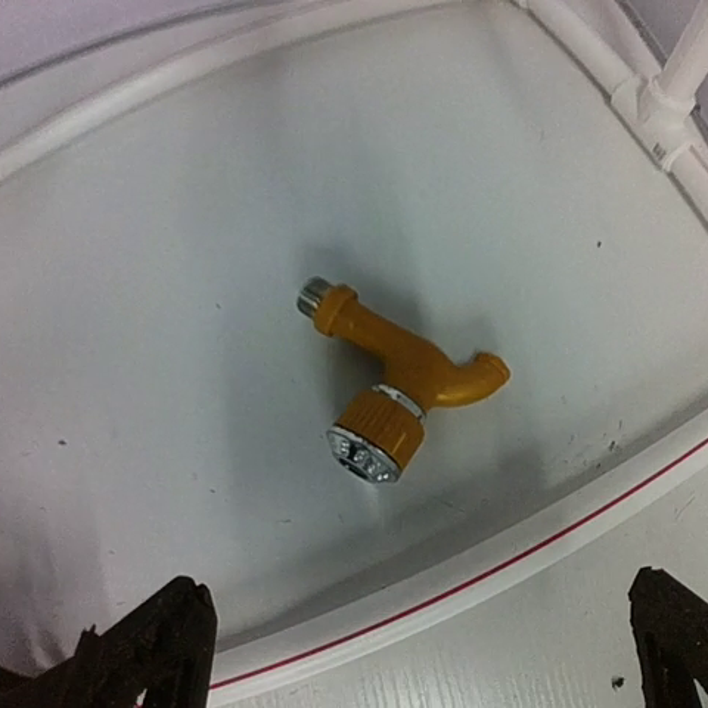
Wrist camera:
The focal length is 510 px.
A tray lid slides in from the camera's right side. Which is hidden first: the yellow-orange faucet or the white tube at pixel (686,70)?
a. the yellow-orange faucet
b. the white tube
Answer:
b
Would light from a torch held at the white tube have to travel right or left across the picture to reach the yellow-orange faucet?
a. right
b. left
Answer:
b
